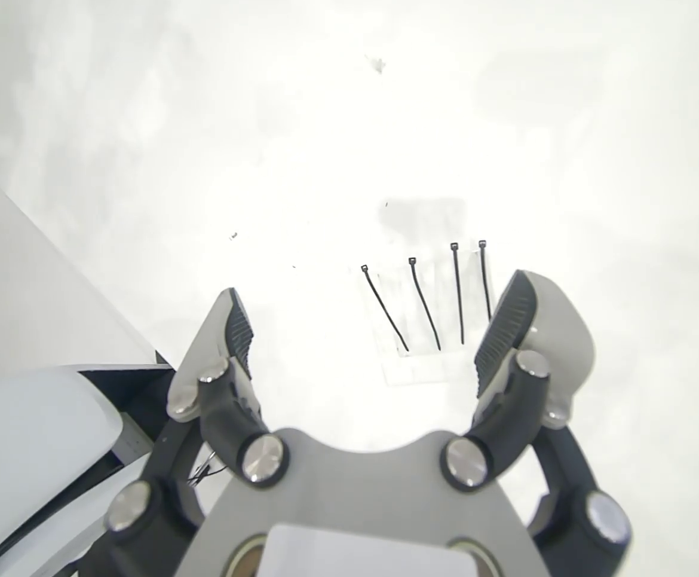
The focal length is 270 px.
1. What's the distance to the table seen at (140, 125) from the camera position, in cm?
The depth is 29.1 cm.
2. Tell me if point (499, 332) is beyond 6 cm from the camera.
yes
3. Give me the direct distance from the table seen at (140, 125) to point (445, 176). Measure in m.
It comes to 0.325 m.
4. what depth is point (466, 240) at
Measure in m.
Roughly 0.203 m.
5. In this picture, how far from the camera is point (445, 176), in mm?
Maybe 198 mm.
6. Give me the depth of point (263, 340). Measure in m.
Depth: 0.301 m.
